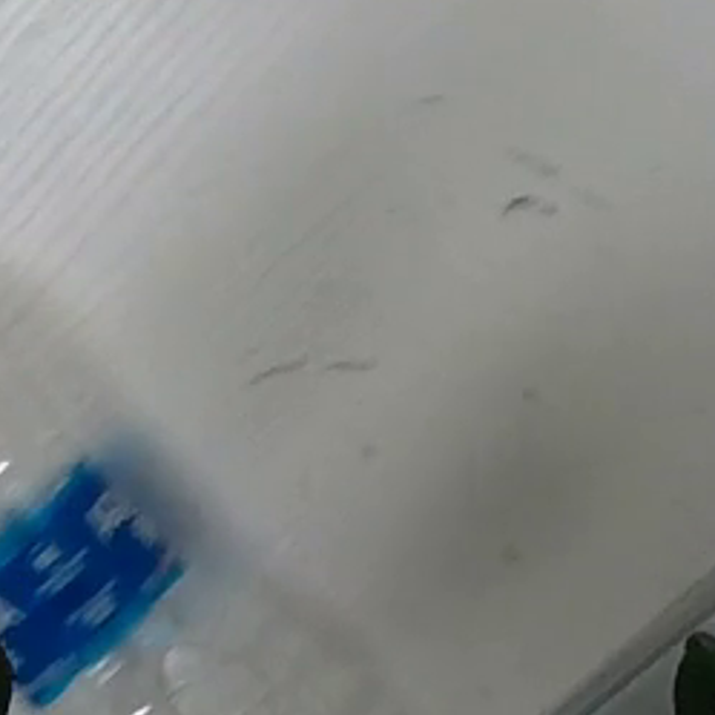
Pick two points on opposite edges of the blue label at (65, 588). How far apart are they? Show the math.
Physical size ≈ 4.2 cm
Endpoints: (4, 521), (116, 644)
Apparent size = √((116 - 4)² + (644 - 521)²) = 166 px
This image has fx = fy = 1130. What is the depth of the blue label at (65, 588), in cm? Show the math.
Distance from the camera = focal length · physical size / apparent size = 1130 · 4.2 / 166 = 28.6 cm
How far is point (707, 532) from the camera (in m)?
0.358
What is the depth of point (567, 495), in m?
0.350
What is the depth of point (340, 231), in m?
0.322
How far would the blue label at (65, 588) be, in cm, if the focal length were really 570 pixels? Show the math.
Distance from the camera = focal length · physical size / apparent size = 570 · 4.2 / 166 = 14.4 cm
